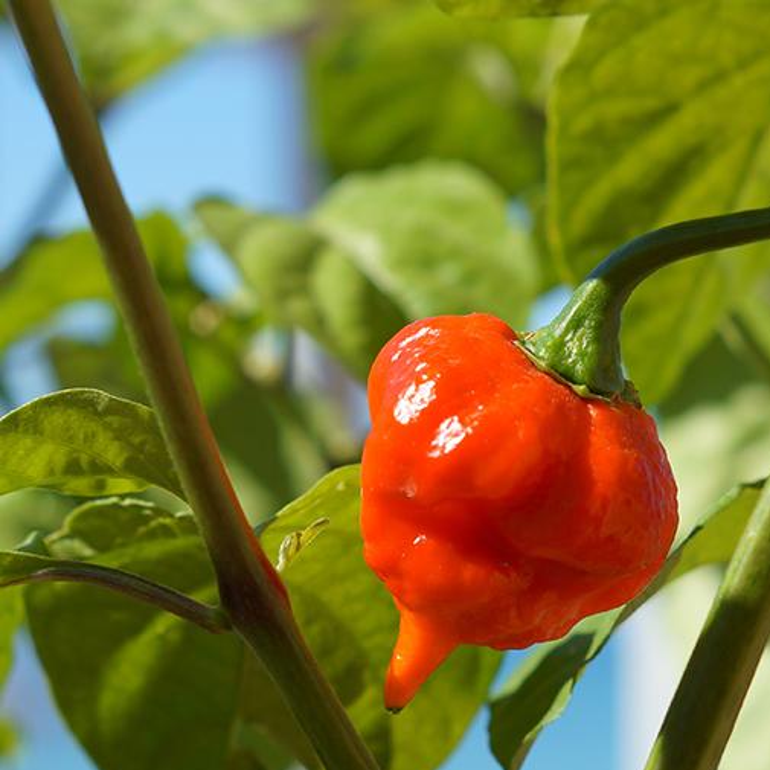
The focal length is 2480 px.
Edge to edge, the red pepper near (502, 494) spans 4.0 cm.
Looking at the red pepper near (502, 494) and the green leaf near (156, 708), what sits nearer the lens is the red pepper.
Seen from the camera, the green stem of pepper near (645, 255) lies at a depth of 29.9 cm.
